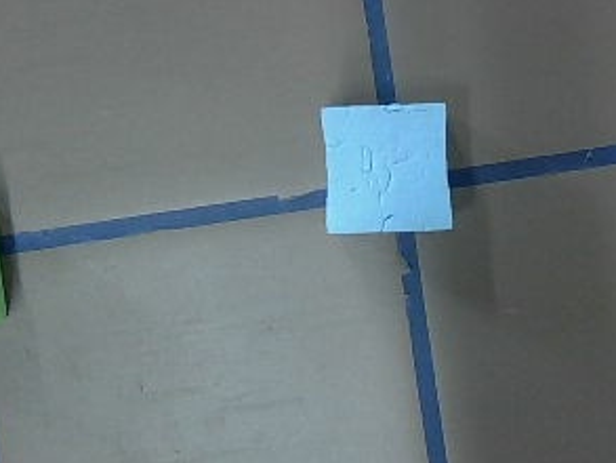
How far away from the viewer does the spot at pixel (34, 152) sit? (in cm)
51.3cm.

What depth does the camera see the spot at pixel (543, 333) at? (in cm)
50.1cm.

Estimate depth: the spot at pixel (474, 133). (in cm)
49.5cm.

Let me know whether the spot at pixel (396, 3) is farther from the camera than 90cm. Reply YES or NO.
NO.

